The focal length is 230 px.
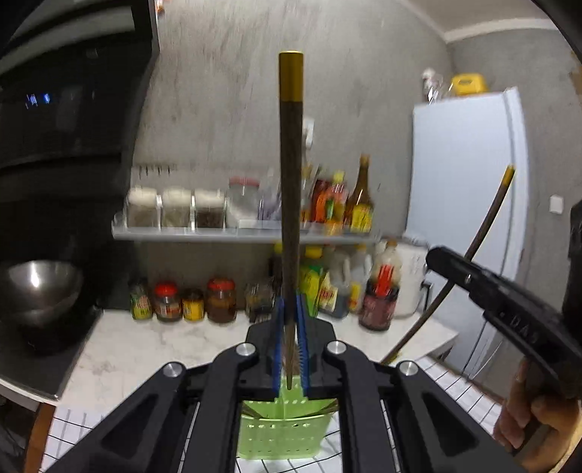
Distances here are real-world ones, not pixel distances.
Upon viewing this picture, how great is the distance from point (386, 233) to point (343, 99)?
57.3cm

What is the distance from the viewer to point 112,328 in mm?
485

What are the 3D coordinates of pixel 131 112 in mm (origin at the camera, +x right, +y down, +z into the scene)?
(-428, -343, 453)

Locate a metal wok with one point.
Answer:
[35, 288]

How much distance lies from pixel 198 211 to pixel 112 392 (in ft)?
1.585

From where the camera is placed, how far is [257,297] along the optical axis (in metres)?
0.683

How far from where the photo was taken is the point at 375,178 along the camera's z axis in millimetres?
869

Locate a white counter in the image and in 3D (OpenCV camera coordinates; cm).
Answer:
[144, 352], at (-35.9, 28.0, 43.5)

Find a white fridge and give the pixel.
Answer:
(465,220)

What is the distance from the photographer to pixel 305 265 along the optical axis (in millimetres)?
740

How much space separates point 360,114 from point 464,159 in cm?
44.4

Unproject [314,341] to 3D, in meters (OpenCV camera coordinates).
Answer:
(0.010, 0.041, 0.085)

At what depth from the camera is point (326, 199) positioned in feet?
2.310

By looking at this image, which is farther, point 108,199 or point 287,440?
point 108,199

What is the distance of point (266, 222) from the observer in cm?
61.7

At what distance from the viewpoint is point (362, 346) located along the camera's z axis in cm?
59.5

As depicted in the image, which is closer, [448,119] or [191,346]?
[191,346]

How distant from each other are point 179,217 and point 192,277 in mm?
216

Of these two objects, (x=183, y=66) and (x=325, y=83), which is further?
(x=325, y=83)

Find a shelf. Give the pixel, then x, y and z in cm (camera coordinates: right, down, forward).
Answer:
(227, 231), at (-15.7, -1.2, 56.5)

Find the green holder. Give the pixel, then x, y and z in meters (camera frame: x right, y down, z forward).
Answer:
(284, 433), at (-0.007, 0.258, 0.224)

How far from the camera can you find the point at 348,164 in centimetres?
81.0

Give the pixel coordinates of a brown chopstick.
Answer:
(290, 205)
